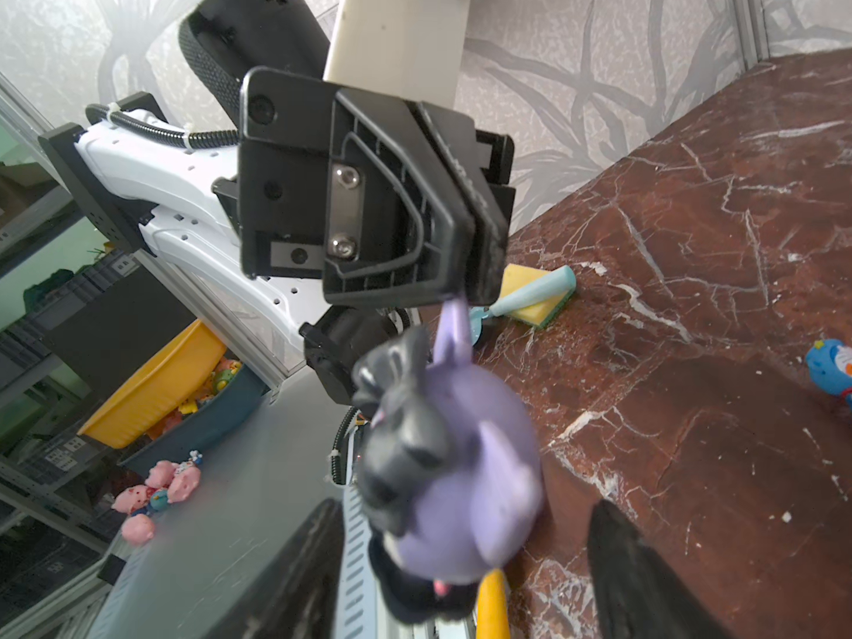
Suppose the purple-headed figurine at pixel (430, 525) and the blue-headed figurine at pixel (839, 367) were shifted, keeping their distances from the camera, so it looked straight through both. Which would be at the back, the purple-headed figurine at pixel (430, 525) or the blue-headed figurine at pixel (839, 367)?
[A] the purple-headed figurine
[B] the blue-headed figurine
[B] the blue-headed figurine
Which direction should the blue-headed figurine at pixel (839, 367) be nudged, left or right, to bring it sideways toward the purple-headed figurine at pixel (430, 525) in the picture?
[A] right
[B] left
[B] left
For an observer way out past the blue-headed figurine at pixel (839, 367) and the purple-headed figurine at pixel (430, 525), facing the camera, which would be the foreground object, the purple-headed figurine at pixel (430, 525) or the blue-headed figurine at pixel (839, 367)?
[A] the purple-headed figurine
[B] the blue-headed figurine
[B] the blue-headed figurine
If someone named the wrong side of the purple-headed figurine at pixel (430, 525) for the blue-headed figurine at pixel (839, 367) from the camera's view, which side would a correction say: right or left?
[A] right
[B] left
[A] right
